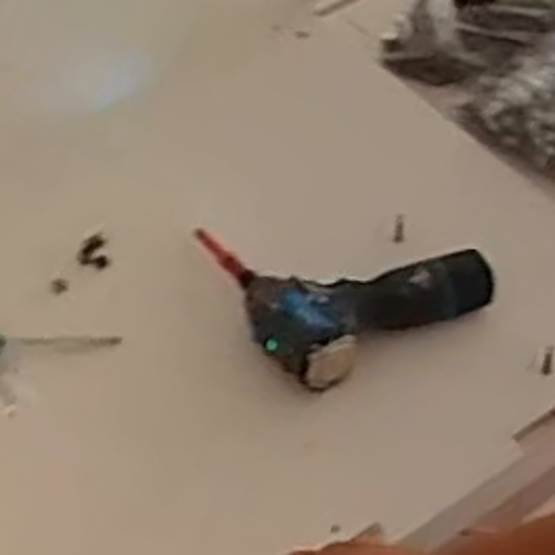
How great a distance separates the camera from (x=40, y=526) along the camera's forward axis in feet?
3.106

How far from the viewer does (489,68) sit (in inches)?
52.89

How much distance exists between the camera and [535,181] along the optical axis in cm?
122.1

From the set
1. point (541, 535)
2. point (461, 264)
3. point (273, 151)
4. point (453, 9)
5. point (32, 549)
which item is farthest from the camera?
point (453, 9)

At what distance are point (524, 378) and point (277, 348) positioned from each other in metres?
0.227

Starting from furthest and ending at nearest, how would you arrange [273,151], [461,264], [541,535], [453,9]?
[453,9] → [273,151] → [461,264] → [541,535]

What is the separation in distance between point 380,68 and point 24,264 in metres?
0.493

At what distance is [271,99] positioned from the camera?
47.50 inches

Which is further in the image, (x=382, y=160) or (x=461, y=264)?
(x=382, y=160)

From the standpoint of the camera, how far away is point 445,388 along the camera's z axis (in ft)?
3.409

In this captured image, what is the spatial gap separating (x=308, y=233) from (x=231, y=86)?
17.6cm

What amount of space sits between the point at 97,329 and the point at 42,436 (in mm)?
115

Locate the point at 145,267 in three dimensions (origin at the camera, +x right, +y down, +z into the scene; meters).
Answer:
(-0.121, -0.010, 1.093)

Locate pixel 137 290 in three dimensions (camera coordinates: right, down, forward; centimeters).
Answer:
(-12.7, 1.1, 107.5)

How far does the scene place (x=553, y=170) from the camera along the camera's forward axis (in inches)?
48.71

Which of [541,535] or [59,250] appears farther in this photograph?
[59,250]

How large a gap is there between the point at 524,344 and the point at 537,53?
1.337ft

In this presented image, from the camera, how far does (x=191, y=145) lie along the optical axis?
1.136 metres

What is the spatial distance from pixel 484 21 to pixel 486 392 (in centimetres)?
50.9

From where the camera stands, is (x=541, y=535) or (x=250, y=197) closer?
(x=541, y=535)

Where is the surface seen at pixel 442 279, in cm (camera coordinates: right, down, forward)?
(14.4, 0.2, 103.6)

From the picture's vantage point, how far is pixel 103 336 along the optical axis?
1046 mm

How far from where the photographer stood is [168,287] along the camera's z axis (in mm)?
1078
